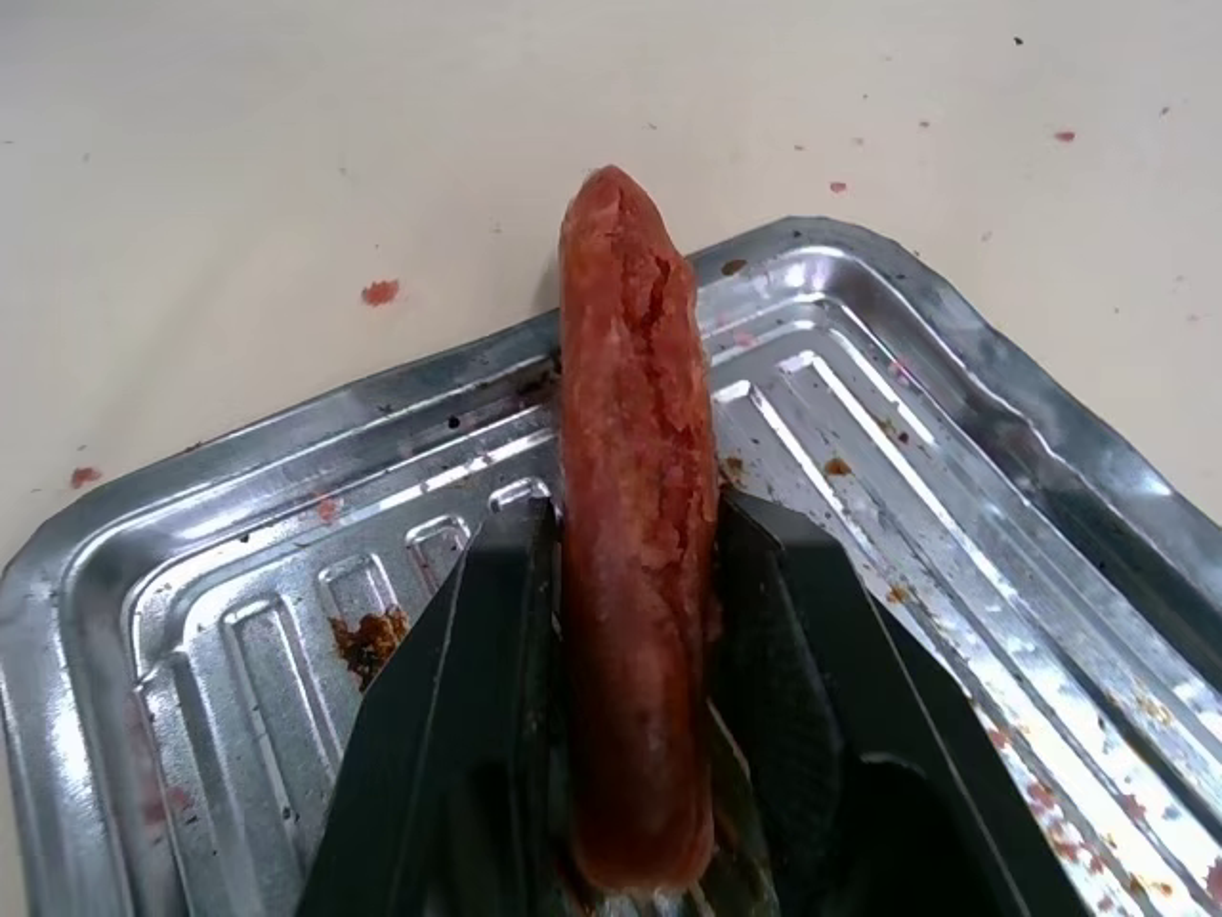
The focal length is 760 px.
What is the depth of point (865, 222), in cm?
14.3
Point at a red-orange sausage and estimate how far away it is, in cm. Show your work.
Location: (631, 480)
Edge pixels: (563, 529), (714, 528)
Apparent span = √((714 − 563)² + (529 − 528)²) = 151 px
Physical span ≈ 1.7 cm
Depth = focal length × physical span ÷ apparent span = 760 × 1.7 ÷ 151 = 8.6 cm
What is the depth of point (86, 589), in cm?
10.3
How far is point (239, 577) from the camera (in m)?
0.109
